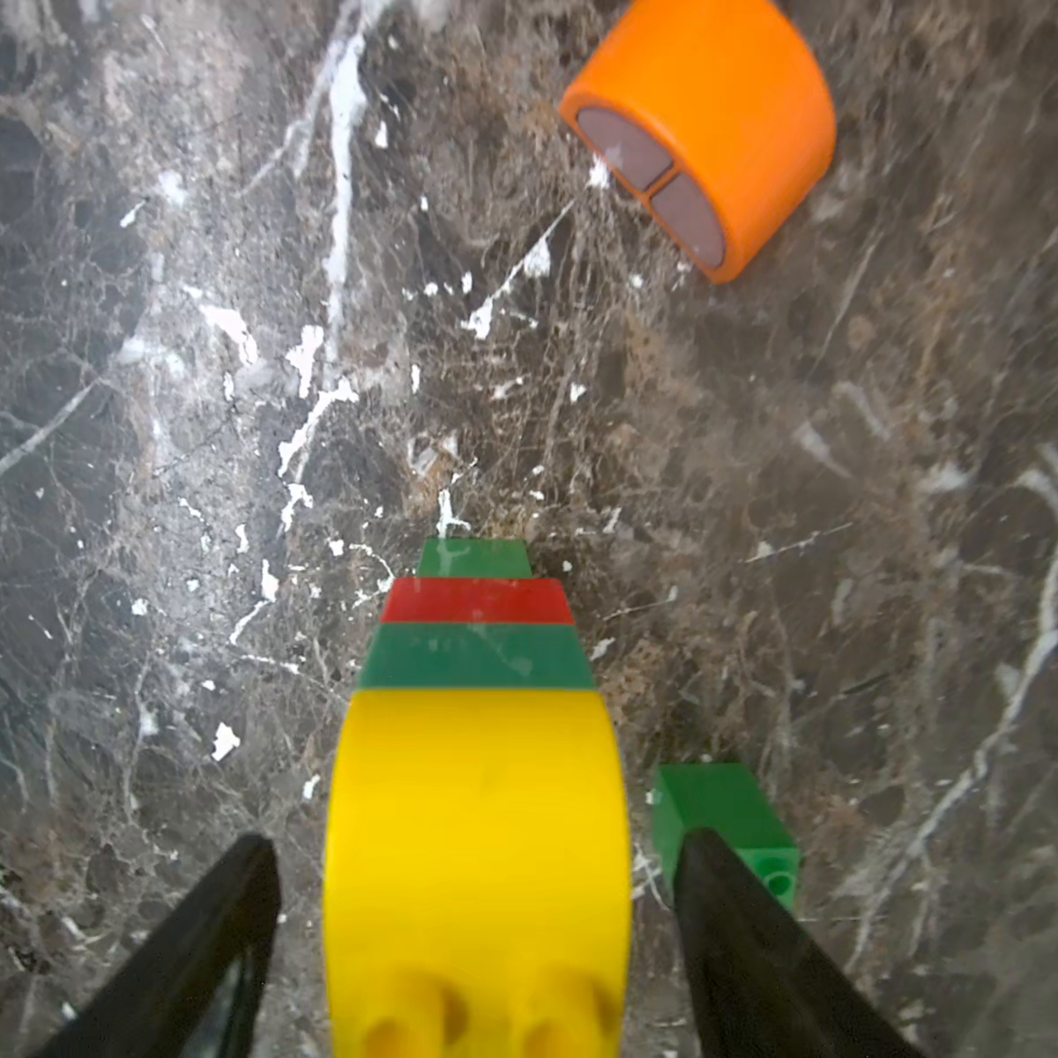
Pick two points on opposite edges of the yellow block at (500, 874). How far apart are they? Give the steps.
Real span ≈ 3.2 cm
Edge pixels: (324, 874), (629, 874)
Apparent span = 629 - 324 = 305 px
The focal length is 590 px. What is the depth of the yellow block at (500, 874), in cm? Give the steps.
Distance from the camera = focal length × real span / apparent span = 590 × 3.2 / 305 = 6.2 cm
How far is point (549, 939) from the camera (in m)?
0.062
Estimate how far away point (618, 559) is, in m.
0.192
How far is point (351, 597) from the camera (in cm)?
19.5
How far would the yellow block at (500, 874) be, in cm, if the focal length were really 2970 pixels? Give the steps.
Distance from the camera = focal length × real span / apparent span = 2970 × 3.2 / 305 = 31.2 cm
